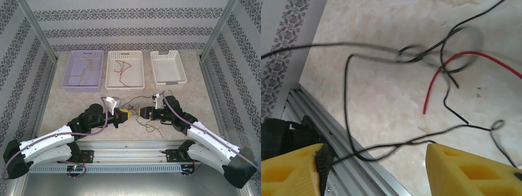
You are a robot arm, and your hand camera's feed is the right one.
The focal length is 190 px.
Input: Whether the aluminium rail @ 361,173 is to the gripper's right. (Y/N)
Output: N
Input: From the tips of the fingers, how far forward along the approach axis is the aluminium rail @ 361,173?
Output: 16.3 centimeters.
